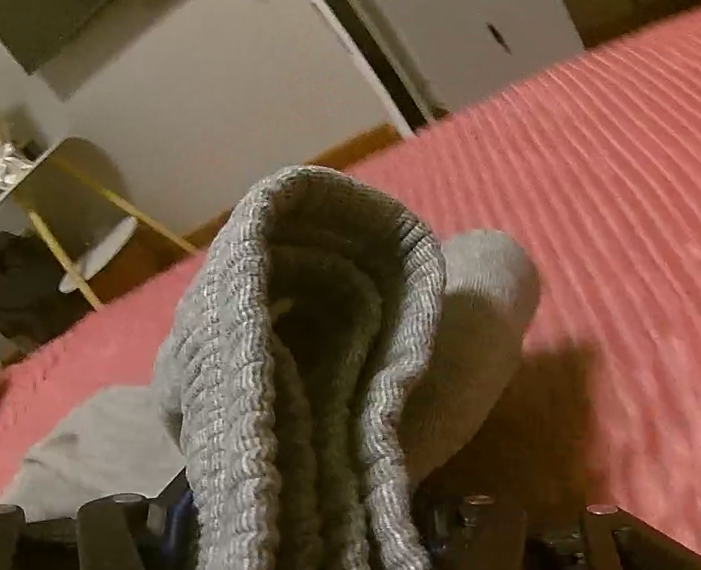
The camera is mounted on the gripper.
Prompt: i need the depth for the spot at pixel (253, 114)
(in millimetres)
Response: 1869 mm

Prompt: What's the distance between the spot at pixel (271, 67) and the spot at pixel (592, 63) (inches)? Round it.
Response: 58 in

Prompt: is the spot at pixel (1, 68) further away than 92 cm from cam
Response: yes

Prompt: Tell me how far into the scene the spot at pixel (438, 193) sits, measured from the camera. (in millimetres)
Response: 453 mm

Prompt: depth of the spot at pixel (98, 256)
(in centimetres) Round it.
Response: 192 cm

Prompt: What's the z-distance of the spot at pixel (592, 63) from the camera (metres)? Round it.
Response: 0.48 m

